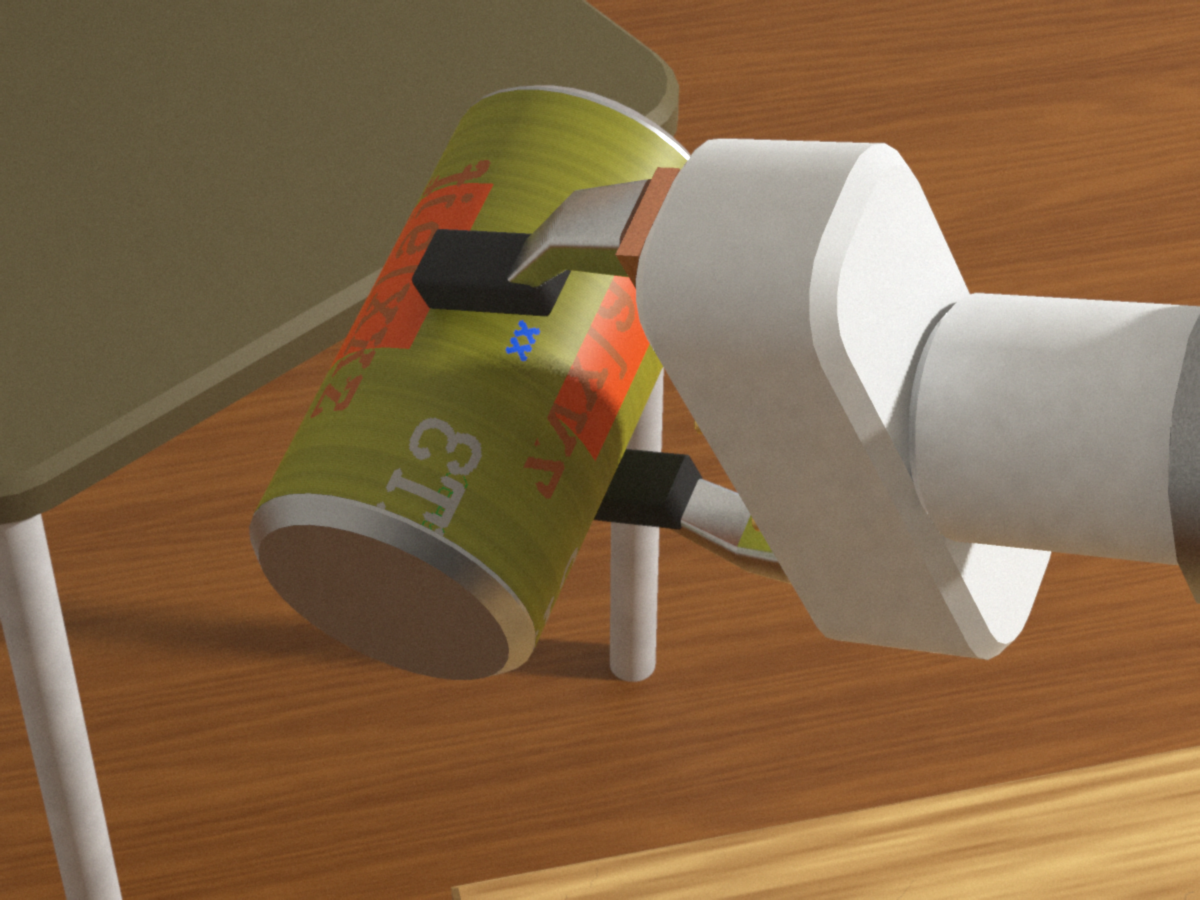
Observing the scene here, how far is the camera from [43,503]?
4.268ft

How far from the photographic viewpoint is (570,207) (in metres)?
0.585

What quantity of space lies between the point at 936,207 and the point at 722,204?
5.052 feet

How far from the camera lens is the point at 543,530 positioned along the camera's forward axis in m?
0.611

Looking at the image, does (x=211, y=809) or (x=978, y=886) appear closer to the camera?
(x=978, y=886)

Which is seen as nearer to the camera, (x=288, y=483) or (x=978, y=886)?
(x=288, y=483)

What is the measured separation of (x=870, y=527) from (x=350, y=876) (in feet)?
3.764

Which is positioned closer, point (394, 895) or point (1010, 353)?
point (1010, 353)

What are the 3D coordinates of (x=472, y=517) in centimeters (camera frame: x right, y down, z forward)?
(-2.6, 1.4, 59.9)

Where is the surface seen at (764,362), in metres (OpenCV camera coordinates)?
(0.031, -0.017, 0.554)

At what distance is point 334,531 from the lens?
0.600m

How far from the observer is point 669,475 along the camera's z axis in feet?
2.156

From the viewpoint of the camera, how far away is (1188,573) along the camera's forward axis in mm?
543

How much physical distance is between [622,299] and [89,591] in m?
1.254

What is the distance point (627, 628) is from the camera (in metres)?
1.754

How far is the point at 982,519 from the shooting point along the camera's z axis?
1.871 ft

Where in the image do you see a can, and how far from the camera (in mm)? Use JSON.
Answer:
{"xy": [469, 413], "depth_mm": 607}
